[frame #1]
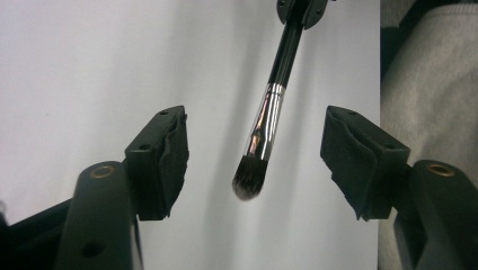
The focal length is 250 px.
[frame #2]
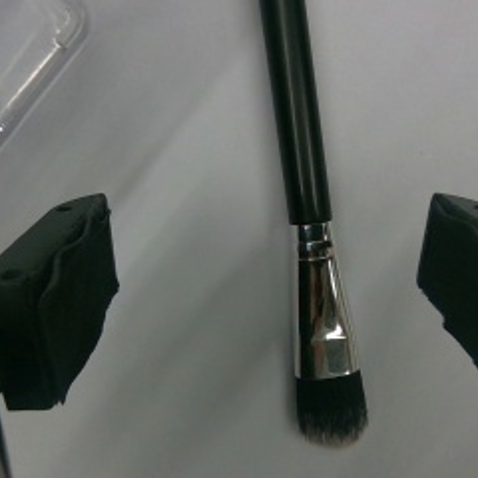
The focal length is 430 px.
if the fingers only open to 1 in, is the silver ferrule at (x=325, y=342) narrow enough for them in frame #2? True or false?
True.
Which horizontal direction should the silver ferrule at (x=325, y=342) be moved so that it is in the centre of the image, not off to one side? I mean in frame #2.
Left.
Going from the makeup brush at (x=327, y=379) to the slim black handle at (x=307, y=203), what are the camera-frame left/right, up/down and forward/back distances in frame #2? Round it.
0 in to the left, 2 in up, 0 in back.
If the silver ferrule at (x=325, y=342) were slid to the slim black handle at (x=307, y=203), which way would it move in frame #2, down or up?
Up.
